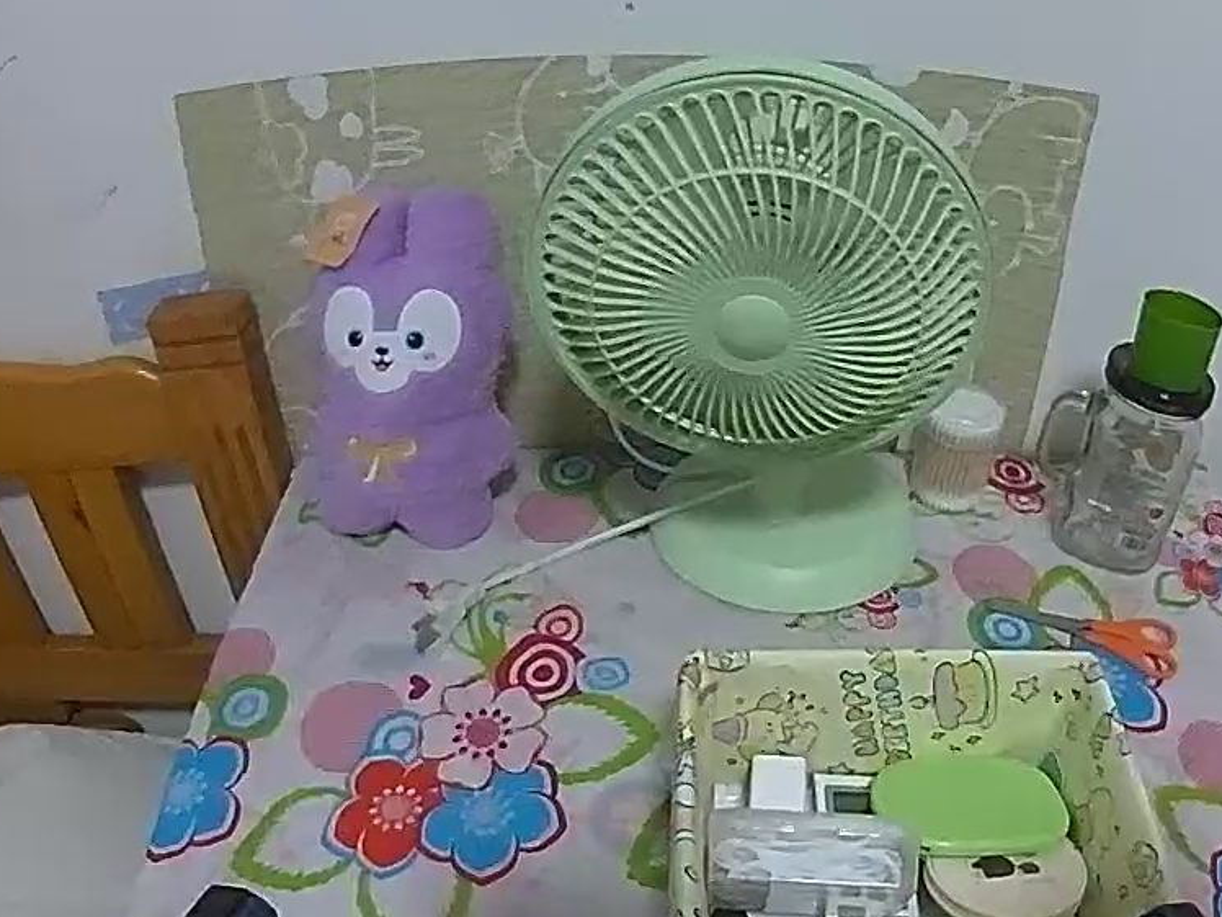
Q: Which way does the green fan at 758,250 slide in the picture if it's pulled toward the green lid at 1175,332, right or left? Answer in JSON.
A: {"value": "right"}
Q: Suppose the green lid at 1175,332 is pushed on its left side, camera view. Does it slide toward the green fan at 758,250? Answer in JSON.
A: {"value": "no"}
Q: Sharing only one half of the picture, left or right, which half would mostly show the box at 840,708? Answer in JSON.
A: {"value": "right"}
